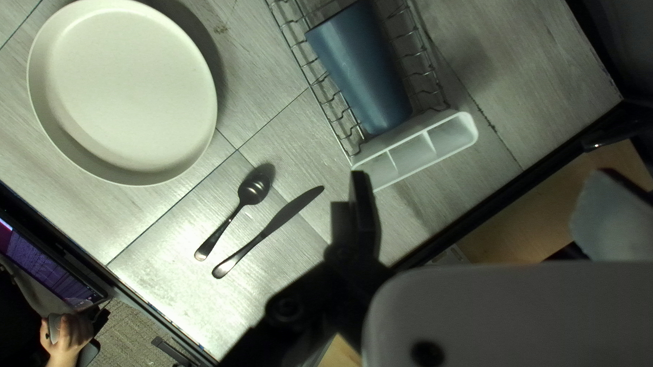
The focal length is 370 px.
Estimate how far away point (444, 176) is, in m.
0.56
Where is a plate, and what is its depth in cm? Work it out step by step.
Pixel: (121, 86)
Edges: (29, 92), (215, 92)
Apparent size = 215 − 29 = 186 px
Physical size ≈ 25.6 cm
Distance = focal length × physical size / apparent size = 370 × 25.6 / 186 = 50.9 cm
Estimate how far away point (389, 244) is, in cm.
59.9
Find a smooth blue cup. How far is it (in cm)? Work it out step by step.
Pixel: (350, 46)
Edges: (338, 87), (391, 54)
Apparent size = √((391 − 338)² + (87 − 54)²) = 62 px
Physical size ≈ 7.2 cm
Distance = focal length × physical size / apparent size = 370 × 7.2 / 62 = 43.0 cm
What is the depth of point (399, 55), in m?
0.50
